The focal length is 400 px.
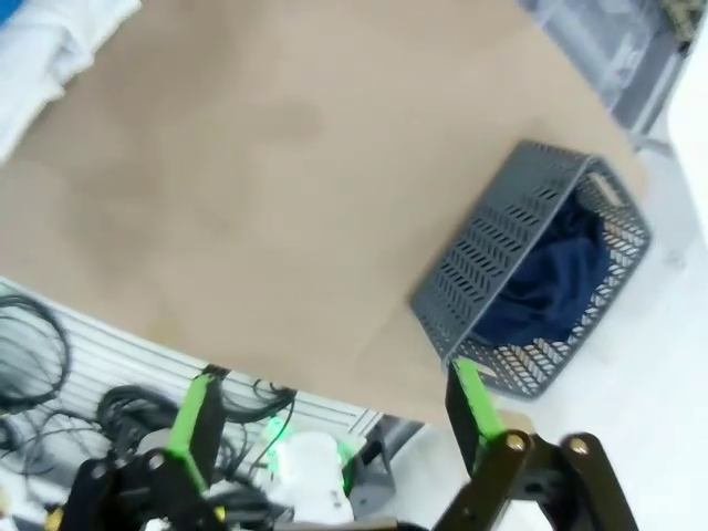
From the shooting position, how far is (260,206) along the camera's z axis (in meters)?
0.427

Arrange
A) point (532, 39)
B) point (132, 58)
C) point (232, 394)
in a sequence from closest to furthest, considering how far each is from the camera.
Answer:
point (132, 58) → point (532, 39) → point (232, 394)

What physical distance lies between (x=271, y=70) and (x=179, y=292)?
10.64 inches

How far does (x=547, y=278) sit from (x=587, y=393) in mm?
1340

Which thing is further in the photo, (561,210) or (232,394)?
(232,394)

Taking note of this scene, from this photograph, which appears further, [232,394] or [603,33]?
[603,33]

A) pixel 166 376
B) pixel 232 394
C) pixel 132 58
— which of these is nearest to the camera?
pixel 132 58

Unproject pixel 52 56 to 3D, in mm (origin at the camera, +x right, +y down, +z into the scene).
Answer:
(-268, -196, 246)

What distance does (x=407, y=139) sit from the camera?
43.6 cm

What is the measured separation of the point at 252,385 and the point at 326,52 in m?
0.574

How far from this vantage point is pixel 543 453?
0.092m

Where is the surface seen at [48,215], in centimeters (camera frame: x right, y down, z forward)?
(-34.2, -6.9, 35.6)

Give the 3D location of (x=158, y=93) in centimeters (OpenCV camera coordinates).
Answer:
(-19.4, -18.2, 34.0)

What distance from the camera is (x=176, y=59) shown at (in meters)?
0.329

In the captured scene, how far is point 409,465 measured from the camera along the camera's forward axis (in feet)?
6.332

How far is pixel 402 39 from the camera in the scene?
379 millimetres

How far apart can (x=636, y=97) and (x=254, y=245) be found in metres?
2.056

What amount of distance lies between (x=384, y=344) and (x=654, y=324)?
1.386m

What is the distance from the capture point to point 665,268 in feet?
4.371

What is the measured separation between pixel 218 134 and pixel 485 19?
1.080ft

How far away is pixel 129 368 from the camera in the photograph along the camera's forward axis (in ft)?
2.066

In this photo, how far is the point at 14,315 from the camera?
20.21 inches

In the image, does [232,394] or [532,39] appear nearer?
[532,39]
